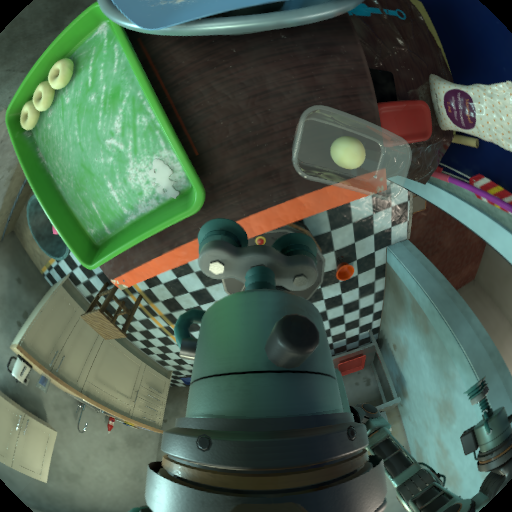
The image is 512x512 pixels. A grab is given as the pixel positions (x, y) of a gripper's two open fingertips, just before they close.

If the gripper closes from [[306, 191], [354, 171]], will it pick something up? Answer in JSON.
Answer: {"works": false, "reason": "slips"}

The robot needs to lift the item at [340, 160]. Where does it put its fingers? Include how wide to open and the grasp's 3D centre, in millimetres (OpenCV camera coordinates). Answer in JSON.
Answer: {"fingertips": [[338, 172], [347, 129]], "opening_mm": 65, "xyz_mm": [119, -144, 237]}

